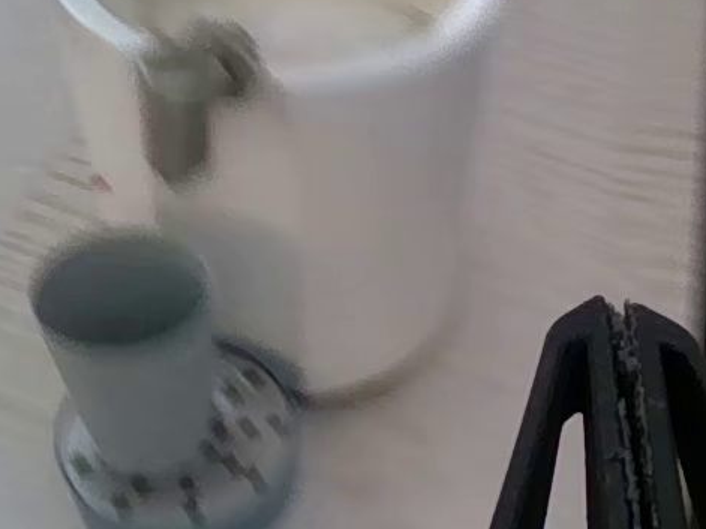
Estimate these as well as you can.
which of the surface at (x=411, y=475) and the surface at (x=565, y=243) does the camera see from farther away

The surface at (x=565, y=243) is the farther one.

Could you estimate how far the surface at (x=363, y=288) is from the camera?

Around 522 millimeters.

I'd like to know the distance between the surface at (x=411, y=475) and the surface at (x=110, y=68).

Approximately 257 millimeters.

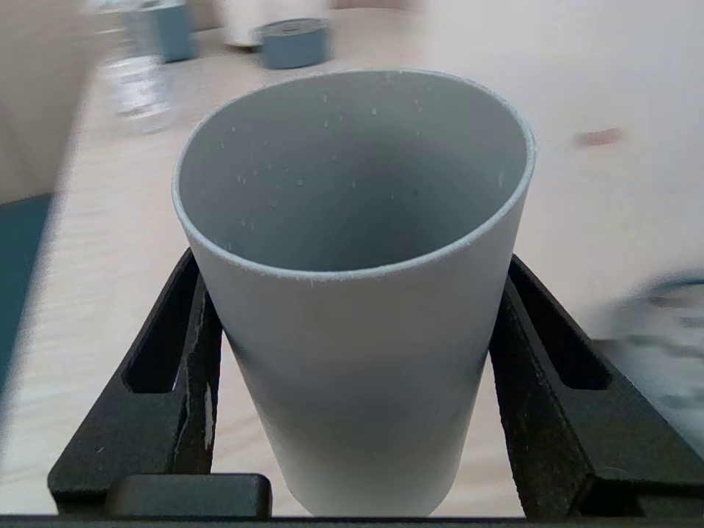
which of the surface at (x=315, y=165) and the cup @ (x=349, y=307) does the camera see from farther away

The surface at (x=315, y=165) is the farther one.

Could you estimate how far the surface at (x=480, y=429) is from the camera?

Around 254 millimeters.

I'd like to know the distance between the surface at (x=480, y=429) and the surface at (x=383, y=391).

Approximately 190 millimeters.

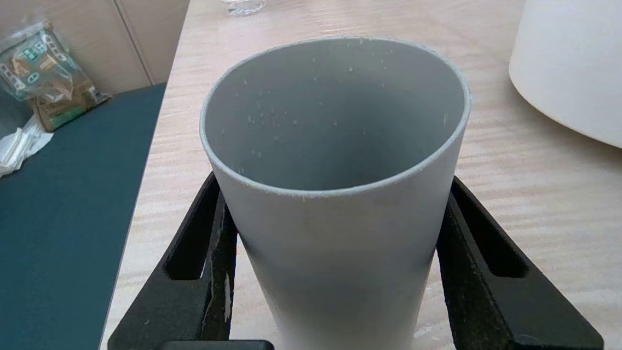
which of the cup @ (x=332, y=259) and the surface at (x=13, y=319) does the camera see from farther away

The surface at (x=13, y=319) is the farther one.

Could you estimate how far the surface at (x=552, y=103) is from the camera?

Around 229 millimeters.

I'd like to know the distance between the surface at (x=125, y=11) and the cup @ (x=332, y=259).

Approximately 1195 millimeters.

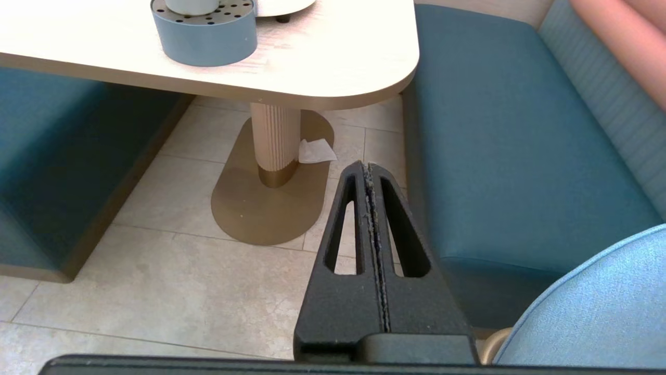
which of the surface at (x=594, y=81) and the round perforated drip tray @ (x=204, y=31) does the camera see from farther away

The surface at (x=594, y=81) is the farther one.

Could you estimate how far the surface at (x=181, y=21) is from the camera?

Around 358 millimeters.

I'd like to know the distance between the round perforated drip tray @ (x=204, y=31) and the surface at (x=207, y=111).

Approximately 1195 millimeters.

